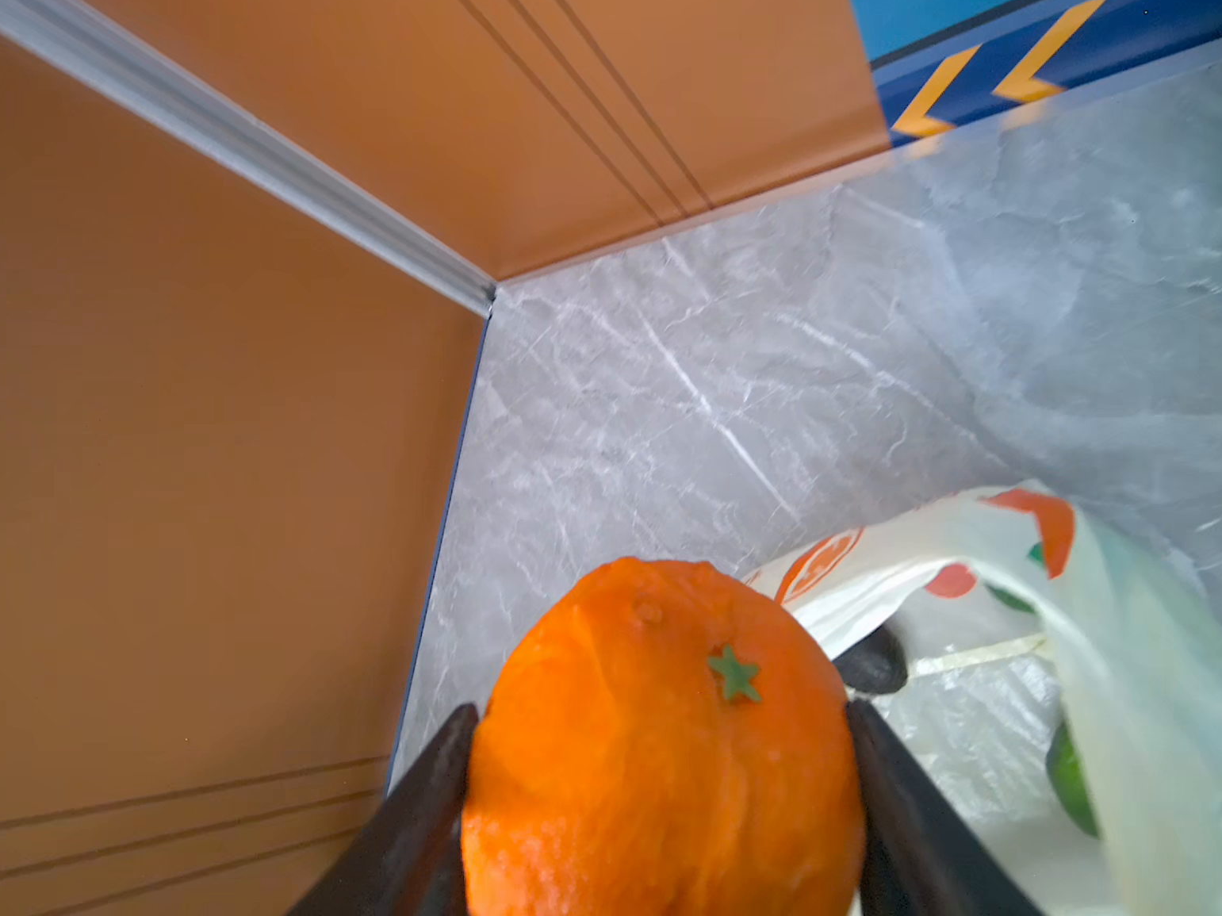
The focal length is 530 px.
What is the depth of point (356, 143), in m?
0.606
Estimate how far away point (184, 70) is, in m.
0.538
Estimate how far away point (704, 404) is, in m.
0.538
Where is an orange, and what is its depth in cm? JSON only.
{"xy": [656, 799], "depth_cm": 7.2}
